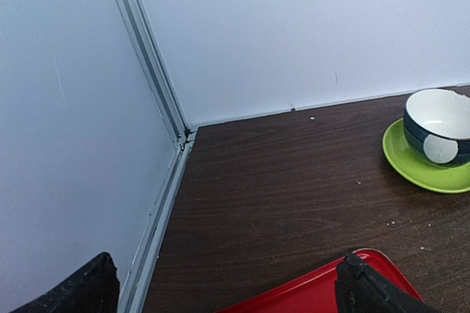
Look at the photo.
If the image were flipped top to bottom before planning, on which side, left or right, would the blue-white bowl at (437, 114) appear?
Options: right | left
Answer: right
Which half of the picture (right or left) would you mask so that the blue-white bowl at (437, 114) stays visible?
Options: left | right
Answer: left
